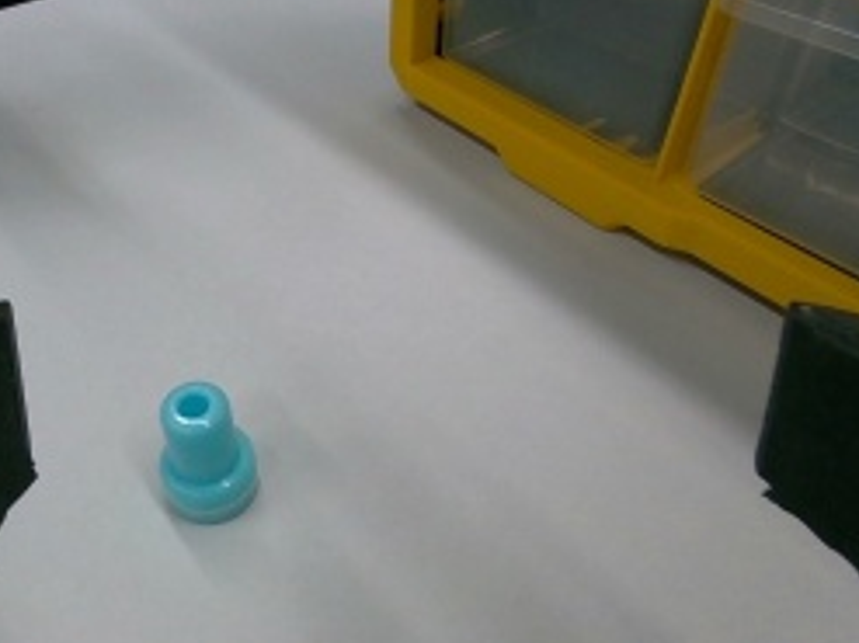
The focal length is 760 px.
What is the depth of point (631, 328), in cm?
24.9
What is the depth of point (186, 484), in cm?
19.8
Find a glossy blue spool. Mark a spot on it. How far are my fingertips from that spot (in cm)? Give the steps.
Where the fingertips would meet: pixel (380, 322), depth ≈ 11.2 cm
Glossy blue spool: pixel (206, 460), depth ≈ 19.1 cm
Forward = object depth - fingertip depth = 19.1 - 11.2 = 7.9 cm
Right of the fingertips ≈ -3.8 cm
Down from the fingertips ≈ 4.0 cm
Total distance = √(forward² + right² + down²) = √(7.9² + (-3.8)² + 4.0²) = 9.6 cm
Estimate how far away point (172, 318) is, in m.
0.261
